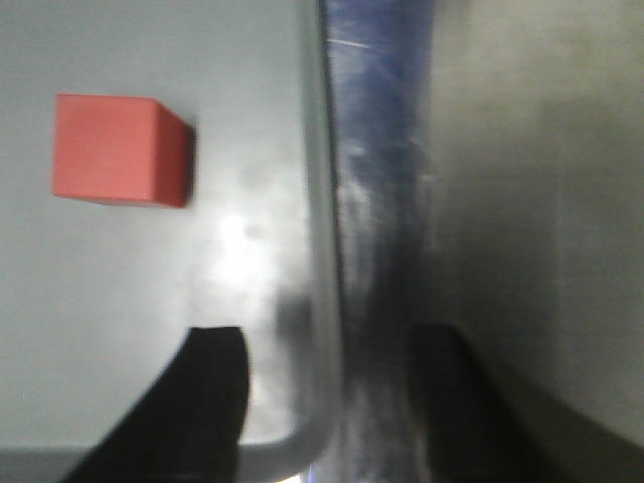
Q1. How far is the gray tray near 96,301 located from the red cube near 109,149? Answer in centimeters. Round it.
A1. The distance of the gray tray near 96,301 from the red cube near 109,149 is about 7 centimeters.

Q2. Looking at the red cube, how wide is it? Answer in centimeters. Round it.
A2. The width across the red cube works out to 5 centimeters.

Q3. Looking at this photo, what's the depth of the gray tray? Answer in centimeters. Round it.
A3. Seen from the camera, the gray tray lies at a depth of 20 centimeters.

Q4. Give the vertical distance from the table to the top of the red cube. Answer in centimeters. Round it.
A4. Measured up from the table, the highest point of the red cube is at 4 centimeters.

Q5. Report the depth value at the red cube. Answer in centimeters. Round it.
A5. Measured from the camera, the red cube is 17 centimeters away.

